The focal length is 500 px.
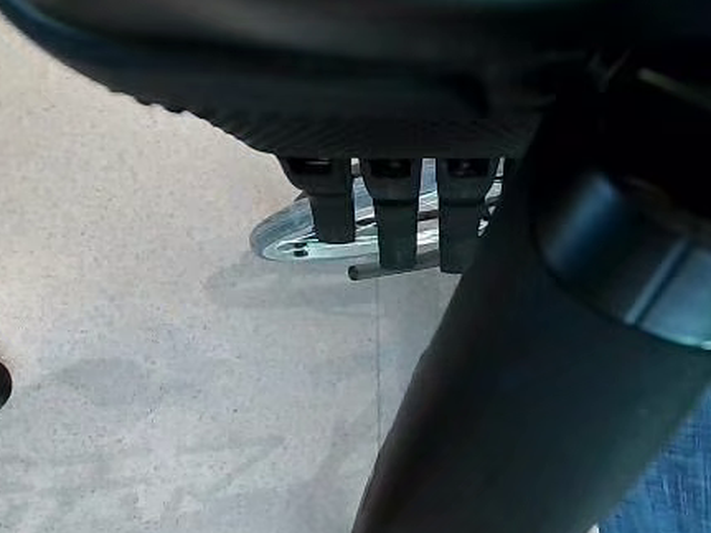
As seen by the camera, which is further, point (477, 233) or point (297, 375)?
point (297, 375)

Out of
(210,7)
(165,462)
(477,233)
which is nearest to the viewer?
(210,7)

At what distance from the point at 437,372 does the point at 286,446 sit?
0.651 m

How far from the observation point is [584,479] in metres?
0.058

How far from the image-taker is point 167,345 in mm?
638

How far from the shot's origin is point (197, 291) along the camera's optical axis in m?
0.659

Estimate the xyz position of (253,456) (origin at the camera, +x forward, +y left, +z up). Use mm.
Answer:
(653, 133, -248)

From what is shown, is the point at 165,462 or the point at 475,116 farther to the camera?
the point at 165,462

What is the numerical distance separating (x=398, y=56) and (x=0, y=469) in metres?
0.683

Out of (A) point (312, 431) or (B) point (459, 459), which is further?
(A) point (312, 431)

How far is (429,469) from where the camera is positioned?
0.217 ft

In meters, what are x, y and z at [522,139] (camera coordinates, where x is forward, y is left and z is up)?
(0.075, -0.025, 0.019)

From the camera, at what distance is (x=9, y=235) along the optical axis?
0.602 metres

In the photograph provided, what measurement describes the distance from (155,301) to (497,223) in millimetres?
635

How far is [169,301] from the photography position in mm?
646

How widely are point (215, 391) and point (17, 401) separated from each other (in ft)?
0.654

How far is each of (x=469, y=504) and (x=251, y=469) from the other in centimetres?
64.9

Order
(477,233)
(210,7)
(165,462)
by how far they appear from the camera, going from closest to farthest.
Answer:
(210,7)
(477,233)
(165,462)

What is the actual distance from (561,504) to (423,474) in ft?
0.062

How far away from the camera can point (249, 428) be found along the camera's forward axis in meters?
0.656

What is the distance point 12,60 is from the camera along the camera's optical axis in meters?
0.630

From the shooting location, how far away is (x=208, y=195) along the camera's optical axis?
681mm

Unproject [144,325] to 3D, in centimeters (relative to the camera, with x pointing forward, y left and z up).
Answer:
(63.2, 25.0, -7.3)
